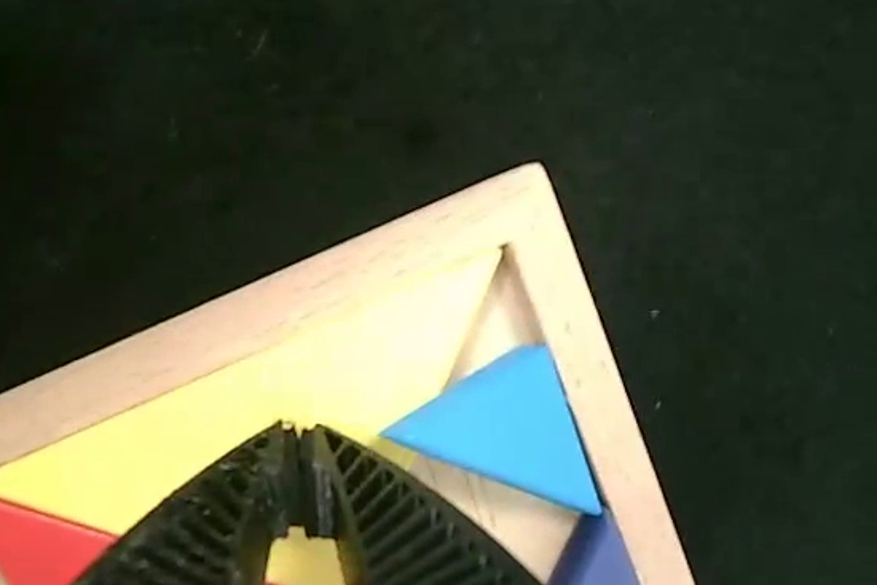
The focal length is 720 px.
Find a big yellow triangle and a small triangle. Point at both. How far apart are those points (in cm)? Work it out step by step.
Big yellow triangle: pixel (364, 367), depth ~ 12.6 cm
Small triangle: pixel (499, 424), depth ~ 12.7 cm
Offset in the image plane ~ 2.6 cm
Depth offset = 12.7 - 12.6 = 0.1 cm
Total distance = sqrt(offset in the image plane**2 + depth offset**2) = sqrt(2.6**2 + 0.1**2) = 2.6 cm
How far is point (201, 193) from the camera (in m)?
0.121
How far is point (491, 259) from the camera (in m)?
0.124
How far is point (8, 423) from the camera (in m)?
0.121
